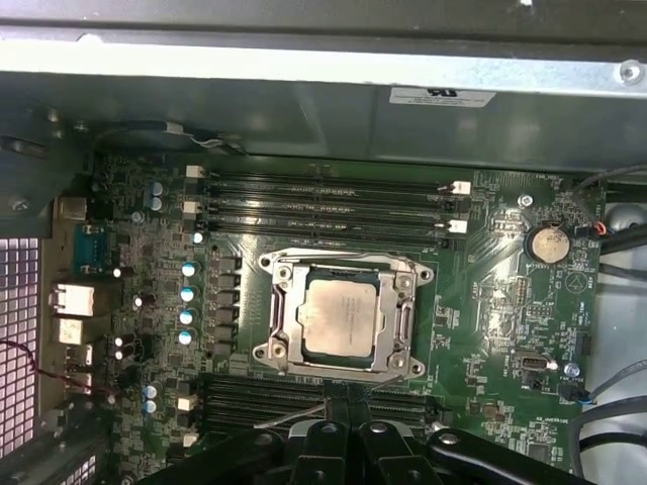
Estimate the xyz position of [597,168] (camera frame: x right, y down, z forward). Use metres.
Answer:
(0.145, -0.042, 0.208)

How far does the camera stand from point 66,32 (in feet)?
0.299

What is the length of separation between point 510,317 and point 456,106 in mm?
149

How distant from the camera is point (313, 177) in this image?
0.238 m

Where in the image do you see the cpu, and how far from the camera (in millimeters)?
(341,320), 233 millimeters

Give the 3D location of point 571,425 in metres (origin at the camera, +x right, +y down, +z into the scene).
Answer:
(0.139, 0.099, 0.220)

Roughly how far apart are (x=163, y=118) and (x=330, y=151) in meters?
0.086

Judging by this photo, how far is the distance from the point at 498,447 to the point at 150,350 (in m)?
0.216

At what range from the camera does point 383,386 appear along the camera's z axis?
24.1cm

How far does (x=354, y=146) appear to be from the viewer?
0.202m

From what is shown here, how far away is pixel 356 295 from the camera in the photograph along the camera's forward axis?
0.232 meters

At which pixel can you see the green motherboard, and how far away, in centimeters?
(495,303), 23.3 centimeters

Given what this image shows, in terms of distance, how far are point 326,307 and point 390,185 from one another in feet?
0.264

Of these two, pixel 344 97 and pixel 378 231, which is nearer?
pixel 344 97

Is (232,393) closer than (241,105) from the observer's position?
No

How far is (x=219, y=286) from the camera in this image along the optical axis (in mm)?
242

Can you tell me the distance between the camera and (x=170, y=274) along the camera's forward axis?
0.820 ft

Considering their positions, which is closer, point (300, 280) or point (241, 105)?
point (241, 105)

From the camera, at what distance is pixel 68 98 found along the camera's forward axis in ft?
0.513
